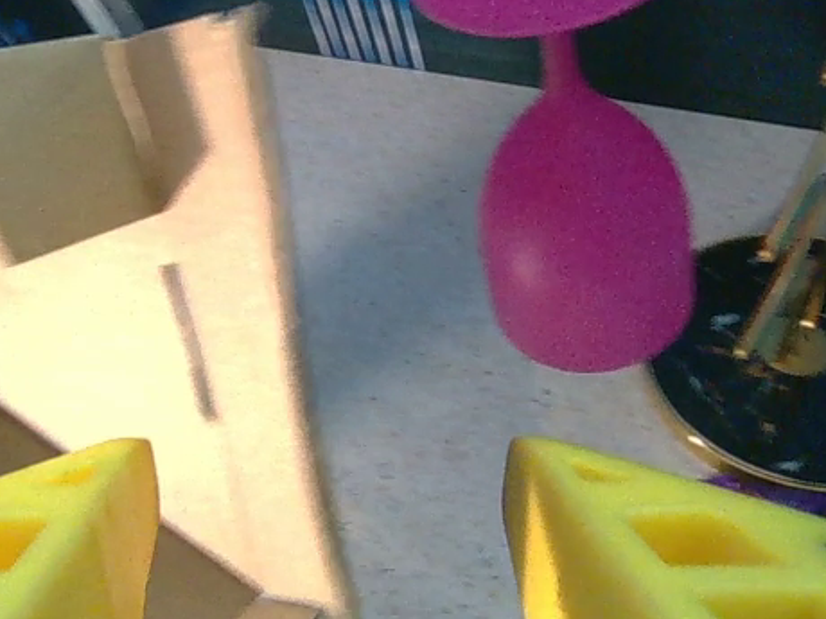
range to the box at (x=90, y=178) ... 13.8 cm.
the box at (x=90, y=178) in-plane TCP correction ... 4.6 cm to the left, 1.7 cm up.
